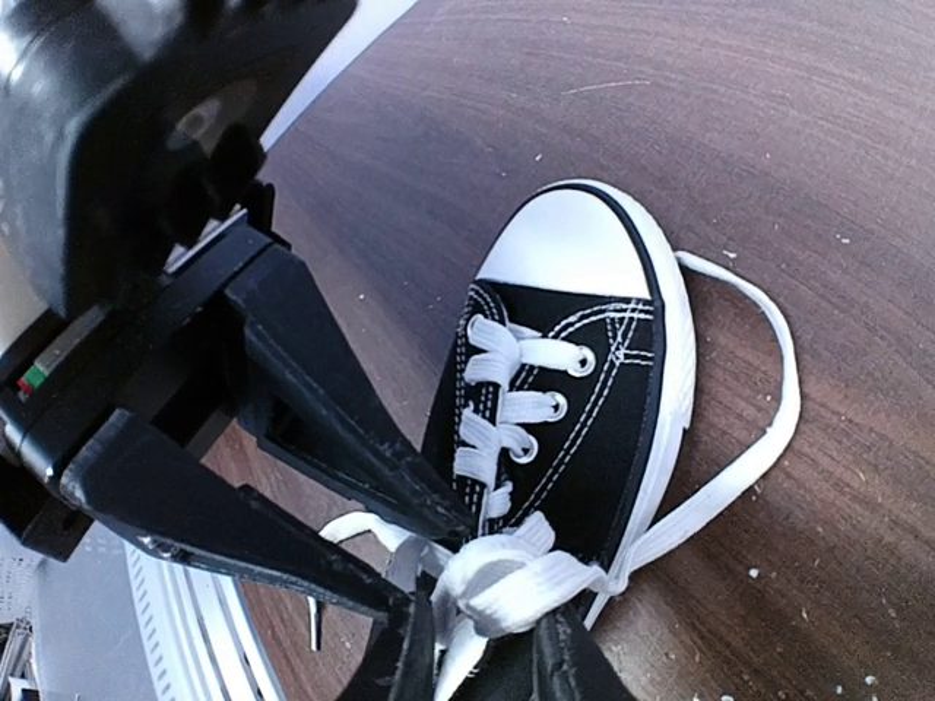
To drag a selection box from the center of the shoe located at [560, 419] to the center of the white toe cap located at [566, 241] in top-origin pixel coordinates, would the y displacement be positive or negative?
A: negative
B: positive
A: negative
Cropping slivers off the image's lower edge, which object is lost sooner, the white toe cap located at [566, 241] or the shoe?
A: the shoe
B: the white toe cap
A: the shoe
